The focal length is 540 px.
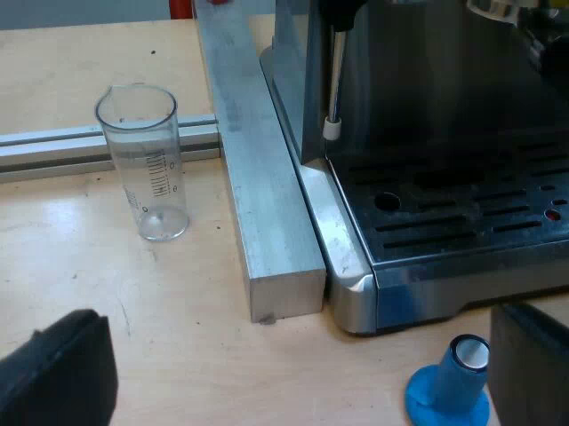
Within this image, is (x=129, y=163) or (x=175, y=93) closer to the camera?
(x=129, y=163)

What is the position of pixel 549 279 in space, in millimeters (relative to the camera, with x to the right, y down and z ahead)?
(178, 36, 374)

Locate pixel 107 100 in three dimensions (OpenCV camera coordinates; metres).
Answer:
(-0.123, -0.084, 0.363)

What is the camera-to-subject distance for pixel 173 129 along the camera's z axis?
14.29 inches

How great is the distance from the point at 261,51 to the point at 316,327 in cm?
30.5

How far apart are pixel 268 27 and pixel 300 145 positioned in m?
0.294

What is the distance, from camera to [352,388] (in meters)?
0.347

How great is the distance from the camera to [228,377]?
34.9 centimetres

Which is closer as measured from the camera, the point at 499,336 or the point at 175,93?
the point at 499,336

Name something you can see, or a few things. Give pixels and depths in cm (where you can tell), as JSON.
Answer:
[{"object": "long metal bar", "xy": [258, 177], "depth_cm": 40.9}, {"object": "wooden table", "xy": [70, 266], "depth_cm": 40.8}, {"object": "espresso machine", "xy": [445, 177], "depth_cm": 40.5}, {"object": "blue tamper", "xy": [453, 382], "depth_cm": 29.7}, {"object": "clear measuring glass", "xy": [147, 164]}, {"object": "slotted rail", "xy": [54, 146], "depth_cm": 45.9}]

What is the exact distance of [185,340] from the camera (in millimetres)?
367

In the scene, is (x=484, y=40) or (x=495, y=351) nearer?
(x=495, y=351)

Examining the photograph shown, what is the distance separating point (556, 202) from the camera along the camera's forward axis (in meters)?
0.389

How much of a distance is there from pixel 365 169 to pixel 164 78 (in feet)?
0.948

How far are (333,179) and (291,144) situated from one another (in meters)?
0.057

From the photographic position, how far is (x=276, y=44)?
48.2 cm

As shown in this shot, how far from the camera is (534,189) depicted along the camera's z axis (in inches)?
15.69

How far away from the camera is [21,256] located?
16.26 inches
